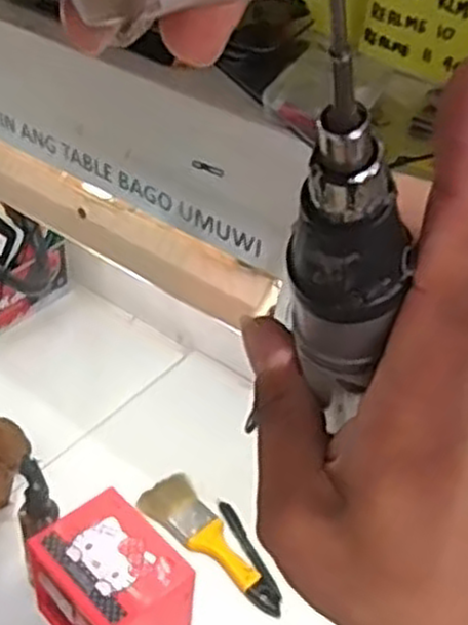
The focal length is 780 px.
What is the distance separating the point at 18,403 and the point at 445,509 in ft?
2.929

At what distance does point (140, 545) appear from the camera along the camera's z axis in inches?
27.09

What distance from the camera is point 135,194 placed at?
528 millimetres

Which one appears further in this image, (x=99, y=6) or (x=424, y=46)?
(x=424, y=46)

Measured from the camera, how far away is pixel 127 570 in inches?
26.33

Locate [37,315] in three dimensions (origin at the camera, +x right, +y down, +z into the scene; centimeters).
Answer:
(-27.5, 0.5, 108.7)

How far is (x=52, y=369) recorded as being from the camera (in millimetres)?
1048

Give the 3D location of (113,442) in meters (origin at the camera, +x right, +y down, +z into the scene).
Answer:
(-0.137, 0.149, 0.879)

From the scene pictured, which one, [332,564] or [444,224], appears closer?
[444,224]

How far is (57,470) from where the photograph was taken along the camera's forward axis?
34.74 inches

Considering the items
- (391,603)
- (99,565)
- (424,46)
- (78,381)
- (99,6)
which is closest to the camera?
(99,6)

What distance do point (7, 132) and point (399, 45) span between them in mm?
282

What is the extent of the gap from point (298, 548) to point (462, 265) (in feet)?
0.307

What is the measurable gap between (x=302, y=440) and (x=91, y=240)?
0.359m

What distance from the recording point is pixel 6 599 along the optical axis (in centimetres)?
74.6

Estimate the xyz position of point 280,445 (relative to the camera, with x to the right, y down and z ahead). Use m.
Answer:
(0.014, 0.040, 0.235)

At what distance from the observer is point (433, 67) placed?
0.483m

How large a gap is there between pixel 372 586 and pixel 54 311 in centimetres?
93.1

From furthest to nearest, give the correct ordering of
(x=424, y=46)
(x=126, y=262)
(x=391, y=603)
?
(x=126, y=262) → (x=424, y=46) → (x=391, y=603)

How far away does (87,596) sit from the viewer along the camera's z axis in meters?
0.645

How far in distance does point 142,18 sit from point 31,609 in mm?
722

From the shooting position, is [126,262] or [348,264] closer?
[348,264]

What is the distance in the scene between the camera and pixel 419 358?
0.194m
